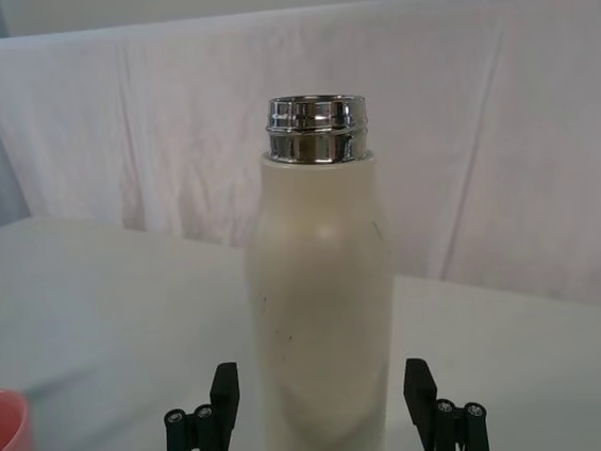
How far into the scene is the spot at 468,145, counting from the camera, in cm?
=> 47.0 centimeters
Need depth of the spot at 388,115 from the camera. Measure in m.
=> 0.499 meters
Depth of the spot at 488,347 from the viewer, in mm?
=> 369 millimeters
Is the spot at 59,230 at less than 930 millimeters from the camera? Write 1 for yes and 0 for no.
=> 1
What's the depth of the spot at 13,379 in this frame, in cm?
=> 35.2 centimeters
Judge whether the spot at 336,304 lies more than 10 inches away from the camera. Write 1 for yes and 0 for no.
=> 0
